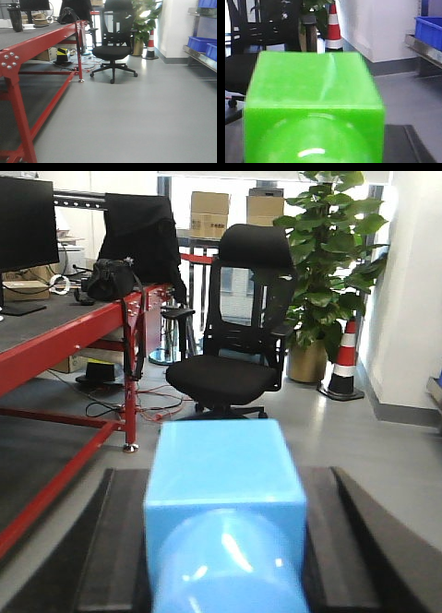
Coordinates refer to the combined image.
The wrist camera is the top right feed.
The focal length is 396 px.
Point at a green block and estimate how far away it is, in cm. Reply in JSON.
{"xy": [312, 97], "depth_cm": 8.9}
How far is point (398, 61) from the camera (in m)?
2.848
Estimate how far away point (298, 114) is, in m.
0.085
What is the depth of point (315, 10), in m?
2.913
